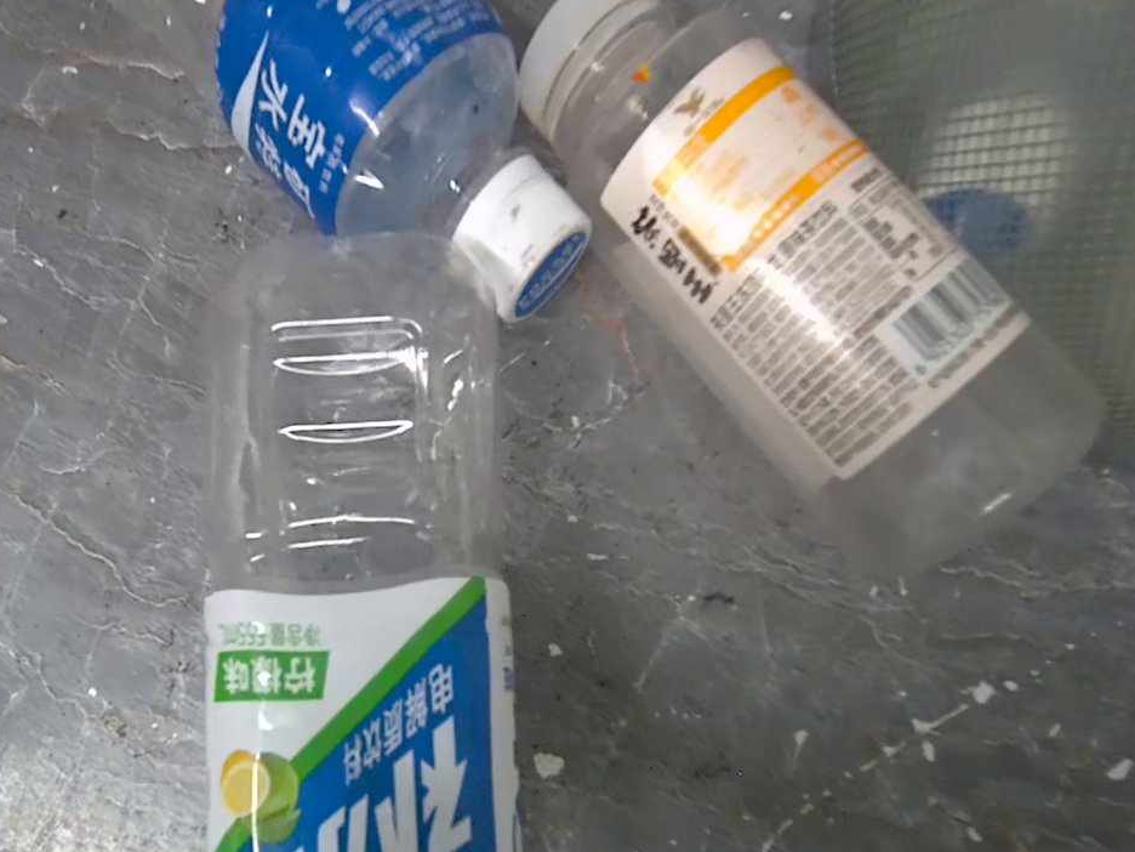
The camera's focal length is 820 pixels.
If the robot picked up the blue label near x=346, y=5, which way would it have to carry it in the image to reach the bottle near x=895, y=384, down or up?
Down.
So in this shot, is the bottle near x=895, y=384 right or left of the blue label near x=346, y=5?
Right.
